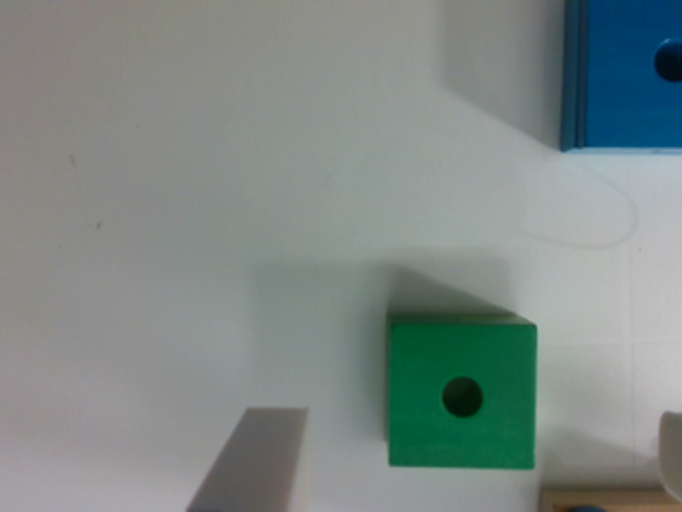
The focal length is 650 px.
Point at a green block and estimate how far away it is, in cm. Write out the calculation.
Pixel: (463, 372)
Opposite edges: (388, 392), (536, 392)
Span in the image = 536 - 388 = 148 px
Real span: about 5.9 cm
Distance from the camera = focal length * real span / span in the image = 650 * 5.9 / 148 = 25.9 cm
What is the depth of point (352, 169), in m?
0.291
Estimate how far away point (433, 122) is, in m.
0.290
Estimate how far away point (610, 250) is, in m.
0.292
